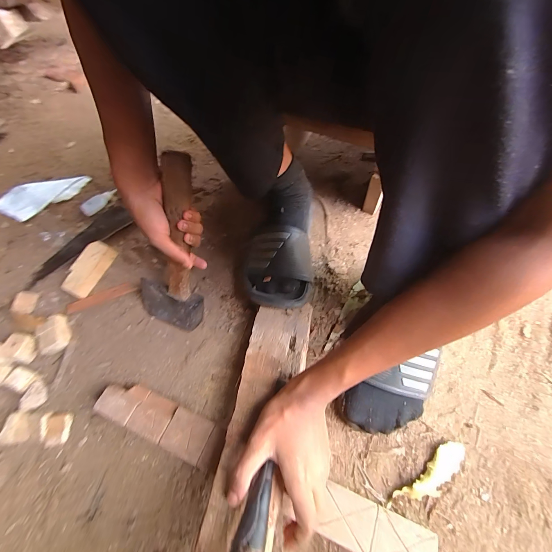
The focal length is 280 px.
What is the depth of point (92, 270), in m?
0.529
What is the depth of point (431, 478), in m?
0.349
